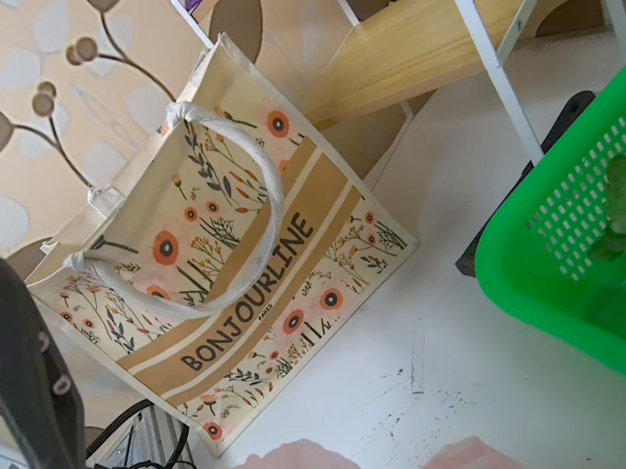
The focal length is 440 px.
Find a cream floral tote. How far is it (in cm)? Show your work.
Pixel: (213, 264)
Edges: (107, 366), (322, 138)
Span in pixels = √((322 − 107)² + (366 − 138)²) = 313 px
Actual span ≈ 33.9 cm
Depth = focal length × actual span / span in pixels = 440 × 33.9 / 313 = 47.7 cm
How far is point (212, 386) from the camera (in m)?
0.535
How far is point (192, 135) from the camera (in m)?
0.419
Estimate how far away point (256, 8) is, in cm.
64.6
